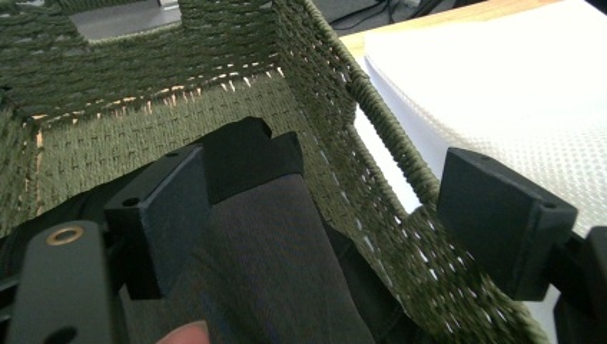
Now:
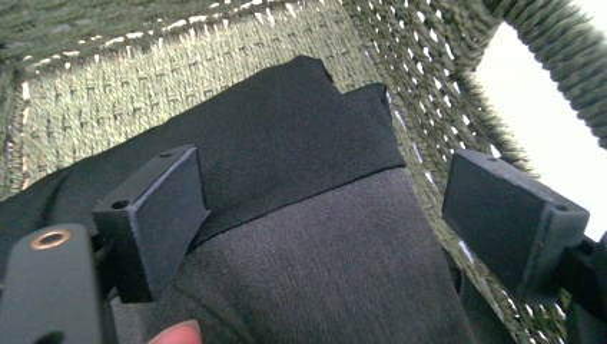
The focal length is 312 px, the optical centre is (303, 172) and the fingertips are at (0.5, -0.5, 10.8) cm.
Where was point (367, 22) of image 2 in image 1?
[299, 91]
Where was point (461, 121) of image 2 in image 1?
[351, 154]
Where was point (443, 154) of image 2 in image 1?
[347, 177]
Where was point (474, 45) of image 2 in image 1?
[347, 110]
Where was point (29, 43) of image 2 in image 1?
[48, 106]
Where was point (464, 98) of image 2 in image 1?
[350, 140]
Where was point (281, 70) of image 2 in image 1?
[236, 125]
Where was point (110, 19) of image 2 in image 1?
[113, 88]
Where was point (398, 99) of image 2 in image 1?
[322, 142]
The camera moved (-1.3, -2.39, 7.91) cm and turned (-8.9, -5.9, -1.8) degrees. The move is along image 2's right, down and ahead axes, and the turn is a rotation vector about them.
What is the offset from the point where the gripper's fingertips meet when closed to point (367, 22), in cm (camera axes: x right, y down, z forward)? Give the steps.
Same point in image 1: (299, 91)
Lens distortion: small
Without the rotation = (299, 91) rotated by (8.9, 5.9, 1.8) degrees = (335, 37)
Disparity in x = 335 - 367 = -32 px
Pixels from centre = 335 - 303 = 32 px
Depth = (focal length * move right - pixels from centre * move ahead) / disparity = (312 * (-1.3) - 32 * 7.91) / (-32) = (-405.6 - 253.12) / (-32) = -658.72 / (-32) = 20.6 cm
Right of the camera = (x - centre x) * depth / focal length = (367 - 303) * 20.6 / 312 = 4.2 cm
Down from the camera = (y - centre y) * depth / focal length = (22 - 172) * 20.6 / 312 = -9.9 cm
From the fingertips = (right, down, depth) - fingertips = (4.2, -9.9, 20.6) - (0.5, -0.5, 10.8) = (3.7, -9.4, 9.8) cm
Between the fingers? no
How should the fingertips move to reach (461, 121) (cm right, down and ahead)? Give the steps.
Same point in image 1: (351, 154)
Lens distortion: small
Without the rotation = (351, 154) rotated by (8.9, 5.9, 1.8) degrees = (387, 106)
Disparity in x = 387 - 461 = -74 px
Pixels from centre = 387 - 303 = 84 px
Depth = (focal length * move right - pixels from centre * move ahead) / disparity = (312 * (-1.3) - 84 * 7.91) / (-74) = (-405.6 - 664.44) / (-74) = -1070.04 / (-74) = 14.5 cm
Right of the camera = (x - centre x) * depth / focal length = (461 - 303) * 14.5 / 312 = 7.3 cm
Down from the camera = (y - centre y) * depth / focal length = (121 - 172) * 14.5 / 312 = -2.4 cm
From the fingertips = (right, down, depth) - fingertips = (7.3, -2.4, 14.5) - (0.5, -0.5, 10.8) = (6.8, -1.9, 3.7) cm
Between the fingers? no
